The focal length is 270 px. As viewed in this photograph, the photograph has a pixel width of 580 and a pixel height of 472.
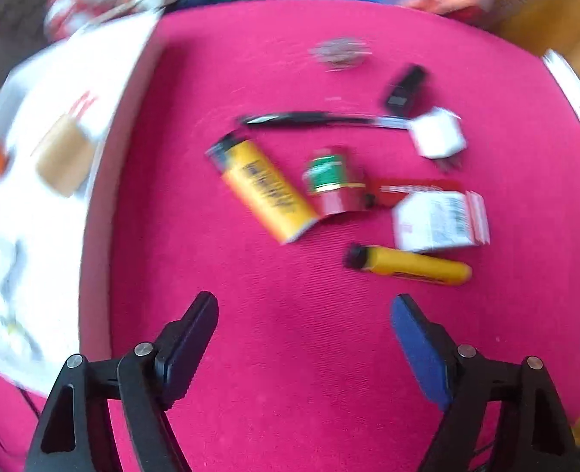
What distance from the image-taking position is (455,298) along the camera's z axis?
16.2cm

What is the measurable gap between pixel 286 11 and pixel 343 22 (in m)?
0.066

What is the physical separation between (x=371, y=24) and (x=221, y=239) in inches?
11.08

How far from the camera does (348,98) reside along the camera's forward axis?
0.193 metres

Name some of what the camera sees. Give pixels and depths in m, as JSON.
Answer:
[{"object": "yellow tube", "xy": [410, 265], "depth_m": 0.149}, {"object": "white box", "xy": [440, 220], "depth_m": 0.141}]

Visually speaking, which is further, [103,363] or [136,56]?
[136,56]

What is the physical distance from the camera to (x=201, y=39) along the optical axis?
0.205 meters

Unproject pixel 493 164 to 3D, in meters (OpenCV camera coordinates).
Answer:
(0.189, -0.066, 0.187)

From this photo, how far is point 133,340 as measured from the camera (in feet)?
0.483

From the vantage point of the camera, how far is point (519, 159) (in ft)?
0.627

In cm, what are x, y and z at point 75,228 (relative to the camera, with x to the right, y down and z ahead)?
(-14.5, -0.4, 13.5)

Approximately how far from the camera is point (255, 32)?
0.685 ft

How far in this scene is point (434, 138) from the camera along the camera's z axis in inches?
6.10

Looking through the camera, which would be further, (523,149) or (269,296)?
(523,149)

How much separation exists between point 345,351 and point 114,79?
26.6 cm

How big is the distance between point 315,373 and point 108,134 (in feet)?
0.662

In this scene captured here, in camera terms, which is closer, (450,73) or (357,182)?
(357,182)

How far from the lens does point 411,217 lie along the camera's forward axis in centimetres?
15.3
